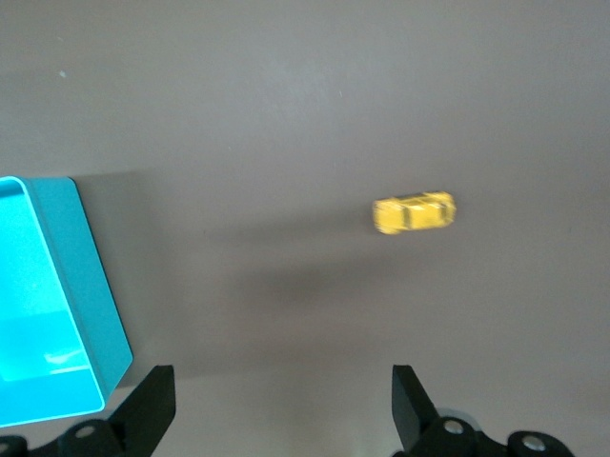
how much further forward from fingertips to the yellow beetle car
Reply in plain English.
=> Approx. 32.0 cm.
right shift needed to reach the yellow beetle car? Write 1 for yes and 0 for no.
=> 1
how far up or down should you move the gripper, in its own frame, to line up on the yellow beetle car? Reply in plain English.
=> Approximately 6.4 cm up.
